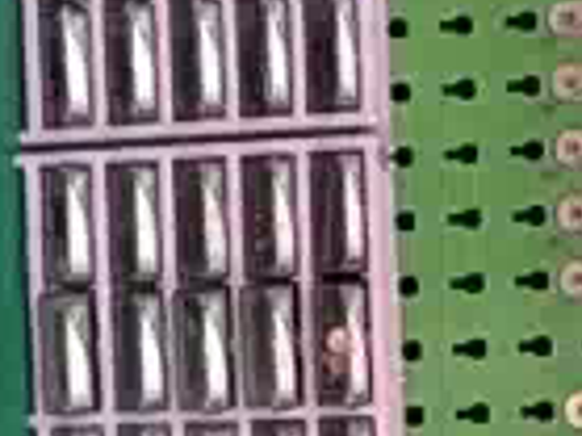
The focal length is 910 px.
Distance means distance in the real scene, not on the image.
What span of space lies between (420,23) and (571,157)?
156 millimetres

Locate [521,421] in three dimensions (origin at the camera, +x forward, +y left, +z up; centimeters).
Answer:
(66.9, -17.7, -15.6)

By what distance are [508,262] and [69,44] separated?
0.345m

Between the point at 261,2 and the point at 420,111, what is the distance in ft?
0.599

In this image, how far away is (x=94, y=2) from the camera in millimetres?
590

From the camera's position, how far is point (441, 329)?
27.02 inches

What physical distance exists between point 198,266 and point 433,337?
21.7cm

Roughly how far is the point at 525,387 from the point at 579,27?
0.917ft

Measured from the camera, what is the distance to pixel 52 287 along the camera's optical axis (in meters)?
0.577

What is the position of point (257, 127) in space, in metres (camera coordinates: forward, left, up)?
(0.568, 0.018, 0.054)

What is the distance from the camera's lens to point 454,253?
688 millimetres

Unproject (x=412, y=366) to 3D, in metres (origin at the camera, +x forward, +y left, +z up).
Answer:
(0.688, -0.095, -0.115)

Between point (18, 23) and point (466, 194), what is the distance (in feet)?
1.092

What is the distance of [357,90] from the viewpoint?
0.557 meters

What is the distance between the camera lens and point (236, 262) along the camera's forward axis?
557 millimetres

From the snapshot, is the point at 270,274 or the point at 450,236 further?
the point at 450,236

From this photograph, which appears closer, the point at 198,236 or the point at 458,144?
the point at 198,236

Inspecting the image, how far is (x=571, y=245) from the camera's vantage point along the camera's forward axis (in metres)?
0.672

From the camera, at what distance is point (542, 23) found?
0.687 meters

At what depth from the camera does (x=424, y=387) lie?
686mm
